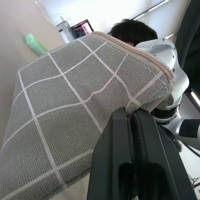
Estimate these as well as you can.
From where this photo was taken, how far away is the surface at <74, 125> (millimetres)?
The camera is 109 millimetres from the surface at <74, 125>.
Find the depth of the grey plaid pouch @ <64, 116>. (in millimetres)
114 millimetres from the camera.
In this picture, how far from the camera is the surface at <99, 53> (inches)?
The camera is 6.0 inches from the surface at <99, 53>.
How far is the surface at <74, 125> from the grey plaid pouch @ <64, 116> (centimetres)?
Looks like 1.1 centimetres.
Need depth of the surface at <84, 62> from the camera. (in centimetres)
I'd estimate 15.5 centimetres.
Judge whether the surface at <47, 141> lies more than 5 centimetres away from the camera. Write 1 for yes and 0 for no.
1
